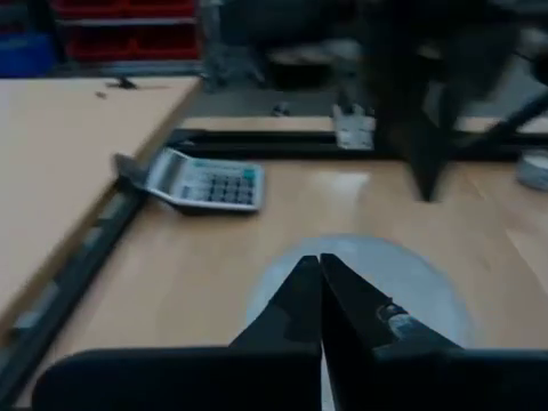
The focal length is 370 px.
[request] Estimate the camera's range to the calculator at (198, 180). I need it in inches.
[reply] 20.2in
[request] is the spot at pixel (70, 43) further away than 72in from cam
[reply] yes
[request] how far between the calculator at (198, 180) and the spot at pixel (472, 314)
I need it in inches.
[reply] 14.4in
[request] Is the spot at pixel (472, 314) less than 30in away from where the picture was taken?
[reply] yes
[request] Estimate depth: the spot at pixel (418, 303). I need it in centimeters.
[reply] 35.3cm
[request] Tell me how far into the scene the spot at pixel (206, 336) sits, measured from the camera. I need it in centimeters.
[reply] 33.7cm
